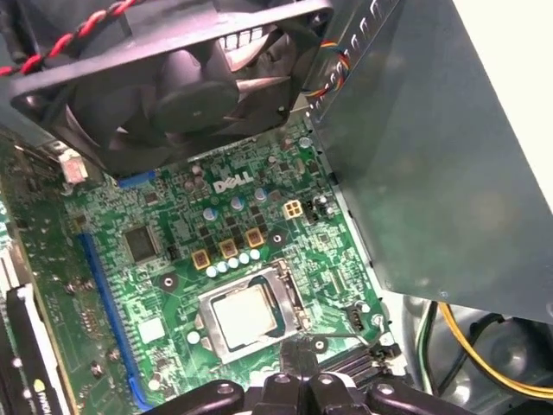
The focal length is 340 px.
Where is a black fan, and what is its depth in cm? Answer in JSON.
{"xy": [149, 104], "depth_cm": 12.4}
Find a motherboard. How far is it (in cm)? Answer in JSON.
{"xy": [177, 271], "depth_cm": 21.9}
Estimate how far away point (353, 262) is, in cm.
23.6
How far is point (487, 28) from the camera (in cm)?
10.6
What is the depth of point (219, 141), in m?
0.185
